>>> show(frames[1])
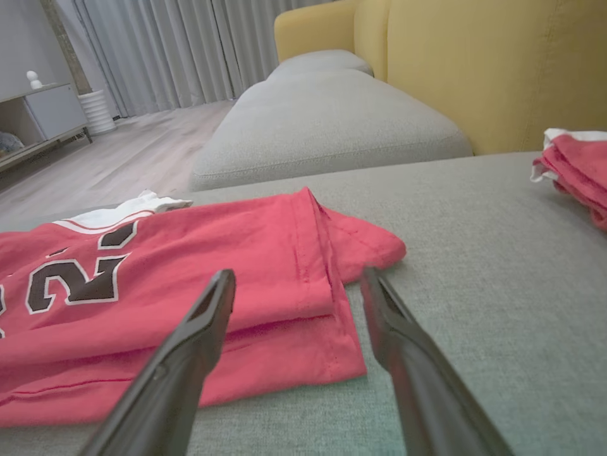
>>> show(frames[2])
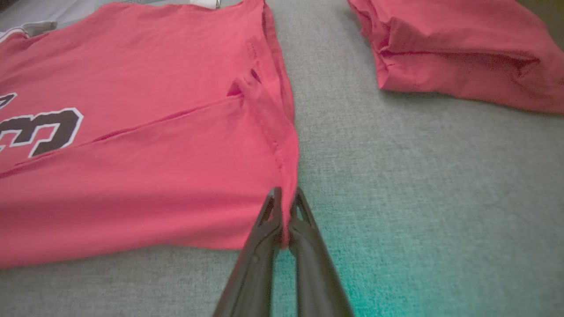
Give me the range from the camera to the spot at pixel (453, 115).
around 5.3 inches
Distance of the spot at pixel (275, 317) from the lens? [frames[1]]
around 6.2 inches
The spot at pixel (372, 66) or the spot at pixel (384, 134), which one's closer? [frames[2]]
the spot at pixel (384, 134)
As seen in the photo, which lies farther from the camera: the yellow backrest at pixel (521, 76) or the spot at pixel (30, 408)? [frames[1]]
the yellow backrest at pixel (521, 76)
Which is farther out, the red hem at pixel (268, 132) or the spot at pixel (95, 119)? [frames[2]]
the spot at pixel (95, 119)
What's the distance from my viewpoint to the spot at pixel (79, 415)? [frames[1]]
around 5.5 inches
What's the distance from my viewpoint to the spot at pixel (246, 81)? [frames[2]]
around 5.3 inches
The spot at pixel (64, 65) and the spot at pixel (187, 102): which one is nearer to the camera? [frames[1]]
the spot at pixel (64, 65)
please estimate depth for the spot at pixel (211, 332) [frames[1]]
around 3.2 inches
